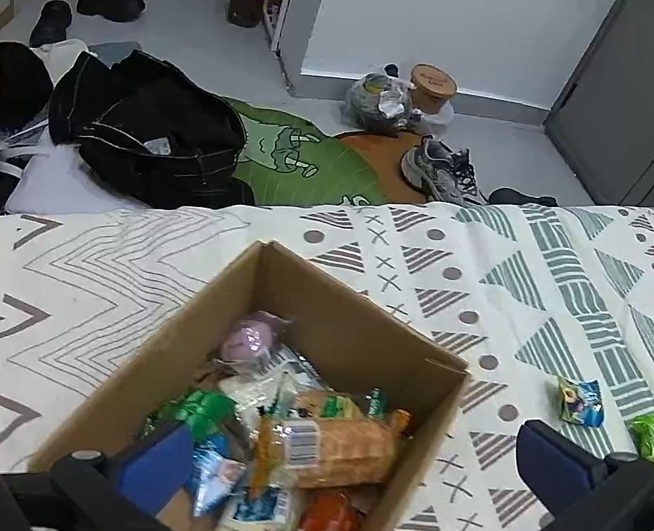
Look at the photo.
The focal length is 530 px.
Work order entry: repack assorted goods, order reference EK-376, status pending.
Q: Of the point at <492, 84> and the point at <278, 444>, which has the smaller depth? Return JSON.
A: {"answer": "point at <278, 444>"}
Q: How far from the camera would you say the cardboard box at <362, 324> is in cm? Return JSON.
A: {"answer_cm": 31.7}
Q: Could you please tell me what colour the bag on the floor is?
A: The bag on the floor is black.
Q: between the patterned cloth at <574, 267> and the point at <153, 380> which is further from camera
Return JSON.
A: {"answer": "patterned cloth at <574, 267>"}
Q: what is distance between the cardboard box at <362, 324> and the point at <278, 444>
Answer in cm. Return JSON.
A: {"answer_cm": 9.2}
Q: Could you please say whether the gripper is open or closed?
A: It is open.
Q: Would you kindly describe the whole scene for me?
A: An open cardboard box filled with assorted packaged items sits on a white cloth with geometric patterns, and a couple of small packets lie to its right. Beyond the cloth, a black bag, a green mat, shoes and some other belongings are on a pale floor. Parts of a gripper can be seen at the bottom of the view.
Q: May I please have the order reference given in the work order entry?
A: EK-376
